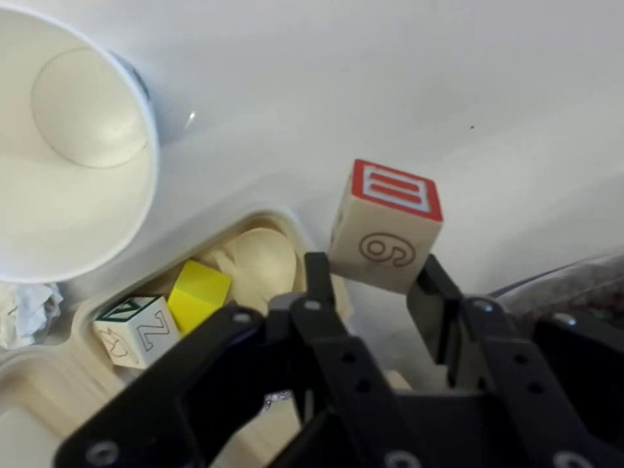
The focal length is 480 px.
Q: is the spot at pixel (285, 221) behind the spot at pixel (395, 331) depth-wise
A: No
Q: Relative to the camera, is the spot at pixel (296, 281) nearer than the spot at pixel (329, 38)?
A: No
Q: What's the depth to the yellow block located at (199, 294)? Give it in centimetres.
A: Maybe 27.0cm.
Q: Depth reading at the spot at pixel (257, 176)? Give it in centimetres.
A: The depth is 27.6cm.
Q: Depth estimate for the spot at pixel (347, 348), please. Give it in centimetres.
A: 10.0cm, roughly.
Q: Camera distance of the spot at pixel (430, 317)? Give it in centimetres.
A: Looks like 14.6cm.
